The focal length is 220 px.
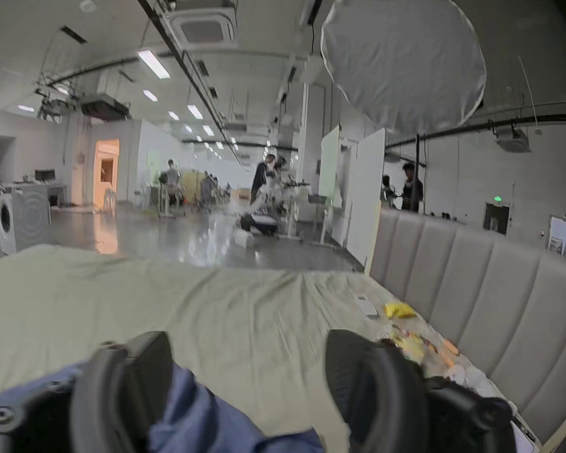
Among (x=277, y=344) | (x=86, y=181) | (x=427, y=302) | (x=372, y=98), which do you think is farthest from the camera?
(x=86, y=181)

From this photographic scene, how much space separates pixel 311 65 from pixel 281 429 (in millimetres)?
5036

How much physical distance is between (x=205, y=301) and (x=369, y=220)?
104.08 inches

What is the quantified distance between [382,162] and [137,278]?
2698 mm

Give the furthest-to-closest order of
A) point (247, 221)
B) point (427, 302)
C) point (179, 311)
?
point (247, 221)
point (427, 302)
point (179, 311)

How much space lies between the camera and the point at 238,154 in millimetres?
6878

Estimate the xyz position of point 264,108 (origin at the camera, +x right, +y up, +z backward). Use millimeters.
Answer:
(-550, 4199, -7126)

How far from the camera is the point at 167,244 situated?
280.9cm

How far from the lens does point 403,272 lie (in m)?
0.817

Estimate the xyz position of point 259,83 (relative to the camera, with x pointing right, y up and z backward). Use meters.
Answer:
(-0.608, 4.704, -6.249)

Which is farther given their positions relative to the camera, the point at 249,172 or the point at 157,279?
the point at 249,172

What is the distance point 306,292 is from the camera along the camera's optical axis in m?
0.764

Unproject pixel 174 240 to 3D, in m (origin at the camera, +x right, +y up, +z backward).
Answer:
(-1.639, -0.206, -3.061)

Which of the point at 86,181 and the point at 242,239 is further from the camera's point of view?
the point at 86,181

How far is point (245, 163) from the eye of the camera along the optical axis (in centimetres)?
693.5

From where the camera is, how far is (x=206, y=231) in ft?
12.563

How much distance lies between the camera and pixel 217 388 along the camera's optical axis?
31.4 centimetres

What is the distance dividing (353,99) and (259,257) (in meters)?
2.063

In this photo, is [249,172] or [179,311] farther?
[249,172]

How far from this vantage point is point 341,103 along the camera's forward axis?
578.2 cm

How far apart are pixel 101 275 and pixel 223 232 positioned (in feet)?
10.523

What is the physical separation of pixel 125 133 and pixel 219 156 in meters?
3.349

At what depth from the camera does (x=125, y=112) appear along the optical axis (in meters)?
5.169
